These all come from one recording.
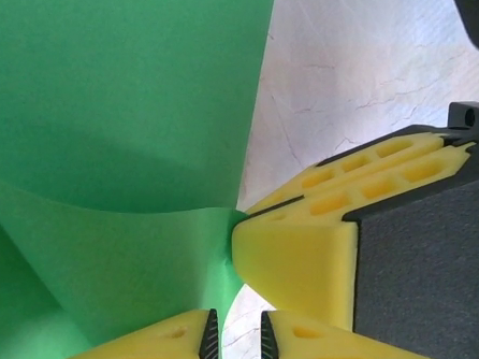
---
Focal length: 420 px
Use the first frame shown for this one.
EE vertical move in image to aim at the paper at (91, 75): up
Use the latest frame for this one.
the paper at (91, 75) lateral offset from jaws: left by 1.3 inches
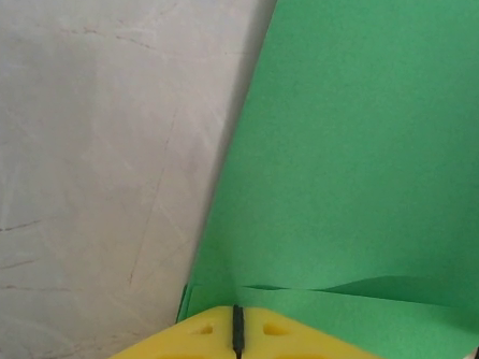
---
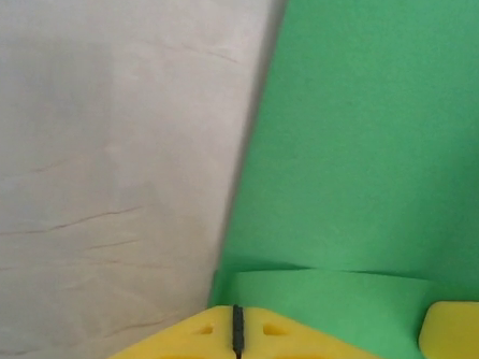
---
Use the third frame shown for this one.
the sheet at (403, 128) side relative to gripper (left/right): right
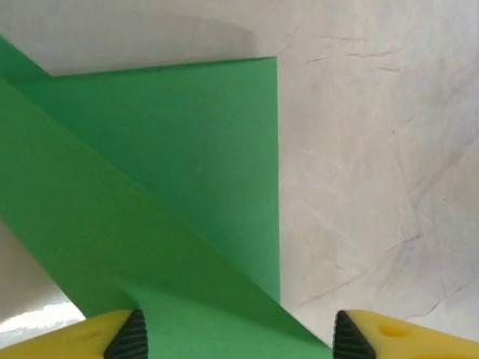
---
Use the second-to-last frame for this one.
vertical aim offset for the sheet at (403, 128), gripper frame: up by 1.3 inches
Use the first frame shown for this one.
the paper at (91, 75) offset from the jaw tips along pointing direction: 1.0 inches
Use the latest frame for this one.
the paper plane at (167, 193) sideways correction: left by 0.7 inches
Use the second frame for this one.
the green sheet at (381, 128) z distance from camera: 4.2 inches
